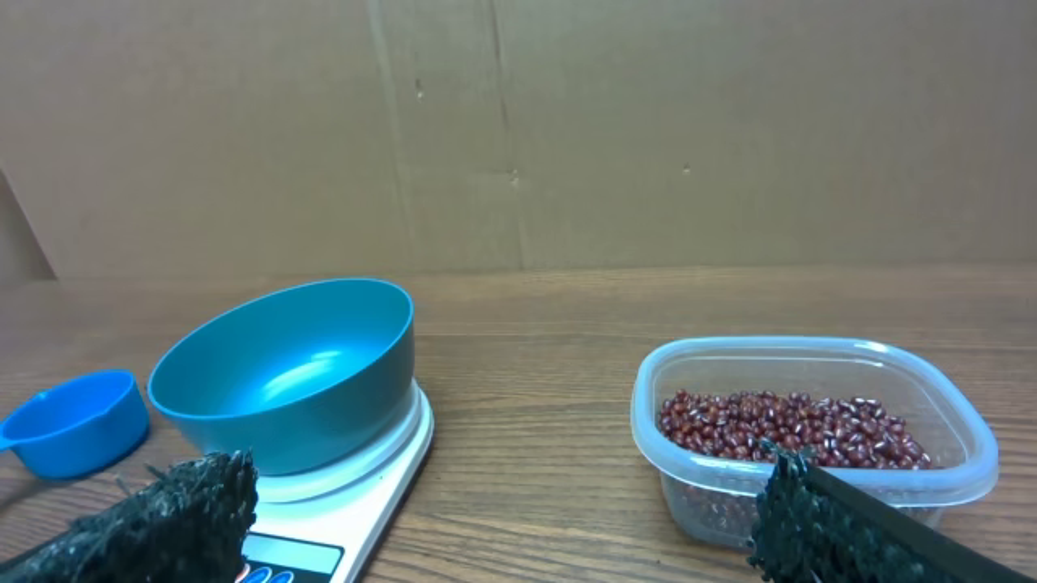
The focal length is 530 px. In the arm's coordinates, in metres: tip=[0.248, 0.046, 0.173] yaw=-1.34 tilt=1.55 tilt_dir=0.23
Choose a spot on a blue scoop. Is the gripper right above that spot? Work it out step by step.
Blue scoop: at (76, 428)
Going straight down, the gripper lands: below the image
Offset right in the image ~ -0.340 m
Offset up in the image ~ 0.227 m
Image right, in the arm's axes = (cos(yaw), sin(yaw)) = (cos(-1.34), sin(-1.34)) = (0.229, -0.973)
Image up, in the arm's axes = (-sin(yaw), cos(yaw)) = (0.973, 0.229)
Move = offset right * image right + offset up * image up = -0.340 * (0.229, -0.973) + 0.227 * (0.973, 0.229) = (0.143, 0.383) m
Goal = tip + move = (0.248, 0.046) + (0.143, 0.383) = (0.391, 0.429) m
Length of the move = sqrt(0.143**2 + 0.383**2) = 0.409 m
Lined up (within 0.02 m)? 0.409 >= 0.02, so no
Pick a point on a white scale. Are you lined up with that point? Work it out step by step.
White scale: at (326, 509)
Going straight down, the gripper lands: below the image
Offset right in the image ~ -0.133 m
Offset up in the image ~ 0.152 m
Image right, in the arm's axes = (cos(yaw), sin(yaw)) = (cos(-1.34), sin(-1.34)) = (0.229, -0.973)
Image up, in the arm's axes = (-sin(yaw), cos(yaw)) = (0.973, 0.229)
Move = offset right * image right + offset up * image up = -0.133 * (0.229, -0.973) + 0.152 * (0.973, 0.229) = (0.117, 0.164) m
Goal = tip + move = (0.248, 0.046) + (0.117, 0.164) = (0.365, 0.210) m
Length of the move = sqrt(0.117**2 + 0.164**2) = 0.201 m
Lined up (within 0.02 m)? 0.201 >= 0.02, so no
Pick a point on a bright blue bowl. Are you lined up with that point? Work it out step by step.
Bright blue bowl: at (282, 382)
Going straight down, the gripper lands: below the image
Offset right in the image ~ -0.199 m
Offset up in the image ~ 0.263 m
Image right, in the arm's axes = (cos(yaw), sin(yaw)) = (cos(-1.34), sin(-1.34)) = (0.229, -0.973)
Image up, in the arm's axes = (-sin(yaw), cos(yaw)) = (0.973, 0.229)
Move = offset right * image right + offset up * image up = -0.199 * (0.229, -0.973) + 0.263 * (0.973, 0.229) = (0.210, 0.254) m
Goal = tip + move = (0.248, 0.046) + (0.210, 0.254) = (0.458, 0.300) m
Length of the move = sqrt(0.210**2 + 0.254**2) = 0.330 m
Lined up (within 0.02 m)? 0.330 >= 0.02, so no
